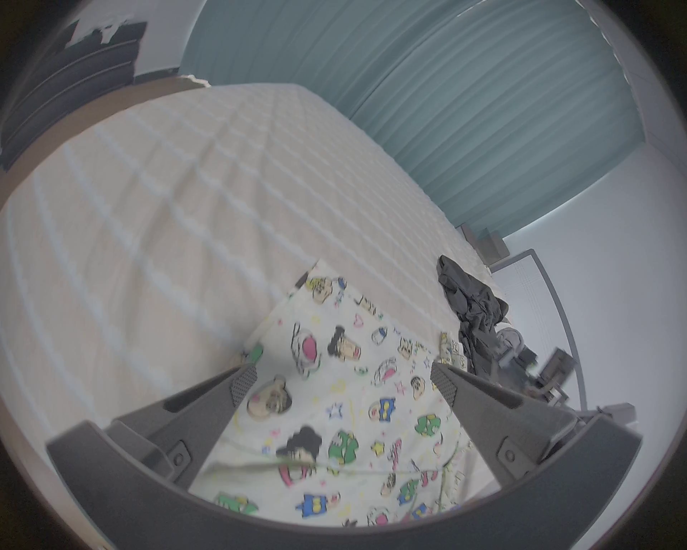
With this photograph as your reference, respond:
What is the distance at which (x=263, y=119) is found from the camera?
0.382 m

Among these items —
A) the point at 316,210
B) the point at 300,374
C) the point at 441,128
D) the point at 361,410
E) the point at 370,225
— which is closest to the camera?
the point at 300,374

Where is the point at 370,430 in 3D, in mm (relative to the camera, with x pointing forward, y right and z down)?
(214, 39, 219)

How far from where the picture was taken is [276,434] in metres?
0.151

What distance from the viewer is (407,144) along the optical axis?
1.093m

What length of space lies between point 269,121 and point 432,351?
2.336 feet

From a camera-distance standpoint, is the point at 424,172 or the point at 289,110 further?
the point at 424,172

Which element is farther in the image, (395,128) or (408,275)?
(395,128)

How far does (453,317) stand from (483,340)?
0.121 m

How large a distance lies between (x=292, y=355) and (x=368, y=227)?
13.26 inches

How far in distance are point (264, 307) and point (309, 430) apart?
0.153 meters

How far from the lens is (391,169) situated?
828 millimetres

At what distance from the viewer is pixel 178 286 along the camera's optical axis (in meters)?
0.160

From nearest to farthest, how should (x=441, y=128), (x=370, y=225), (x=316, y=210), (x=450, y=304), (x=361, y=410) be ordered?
(x=361, y=410) → (x=316, y=210) → (x=370, y=225) → (x=450, y=304) → (x=441, y=128)

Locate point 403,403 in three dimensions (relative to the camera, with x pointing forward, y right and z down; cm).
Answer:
(26.6, 10.1, 21.6)

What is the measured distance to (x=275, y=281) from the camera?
0.233 metres

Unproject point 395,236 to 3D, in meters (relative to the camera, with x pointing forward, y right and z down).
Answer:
(0.514, 0.152, -0.110)

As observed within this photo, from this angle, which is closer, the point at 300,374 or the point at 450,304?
the point at 300,374

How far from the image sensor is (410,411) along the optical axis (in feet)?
0.890

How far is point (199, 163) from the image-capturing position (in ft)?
0.745

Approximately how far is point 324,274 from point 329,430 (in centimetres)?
21.7

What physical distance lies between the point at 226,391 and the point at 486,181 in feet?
5.727

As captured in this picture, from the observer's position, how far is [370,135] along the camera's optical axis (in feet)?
3.632
